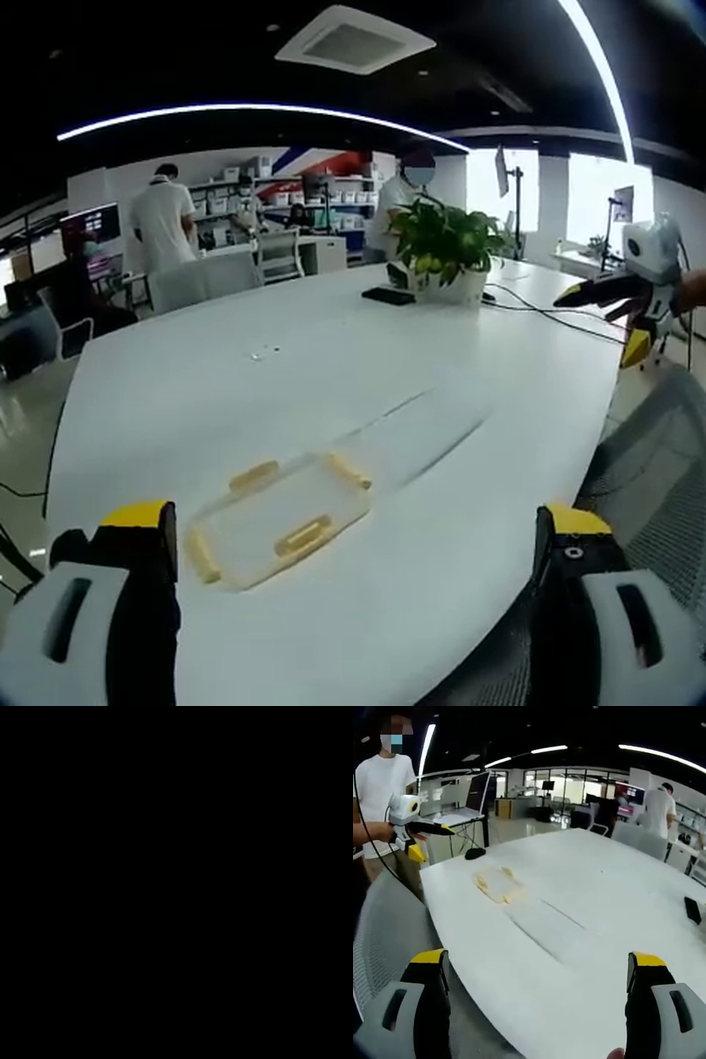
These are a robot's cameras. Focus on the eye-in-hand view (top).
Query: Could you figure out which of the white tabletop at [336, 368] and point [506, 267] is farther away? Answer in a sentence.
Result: Point [506, 267] is more distant.
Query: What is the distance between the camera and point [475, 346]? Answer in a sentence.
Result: It's roughly 63.9 centimetres from the lens.
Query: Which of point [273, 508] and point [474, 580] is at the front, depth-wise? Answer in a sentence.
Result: It's point [474, 580].
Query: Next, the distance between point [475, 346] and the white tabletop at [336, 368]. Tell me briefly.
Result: ~30.9 centimetres
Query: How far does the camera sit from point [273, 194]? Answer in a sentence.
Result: Point [273, 194] sits about 534.2 centimetres away.
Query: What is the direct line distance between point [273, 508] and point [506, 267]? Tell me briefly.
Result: Around 176.8 centimetres, point to point.
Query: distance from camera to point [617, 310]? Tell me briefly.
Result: About 31.7 centimetres.
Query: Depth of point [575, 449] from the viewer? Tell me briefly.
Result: 33.6 centimetres or so.
